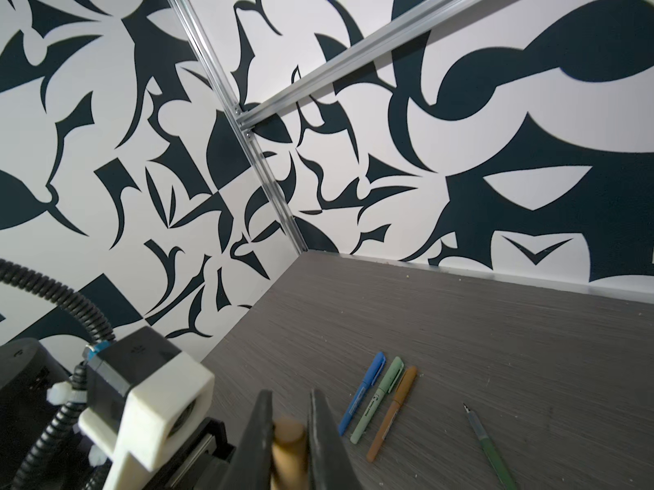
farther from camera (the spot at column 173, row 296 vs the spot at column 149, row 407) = spot at column 173, row 296
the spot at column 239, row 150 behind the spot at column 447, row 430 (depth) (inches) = 15.3
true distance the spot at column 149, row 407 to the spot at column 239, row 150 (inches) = 29.7
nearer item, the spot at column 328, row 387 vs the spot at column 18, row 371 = spot at column 18, row 371
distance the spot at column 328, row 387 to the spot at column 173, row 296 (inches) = 17.5
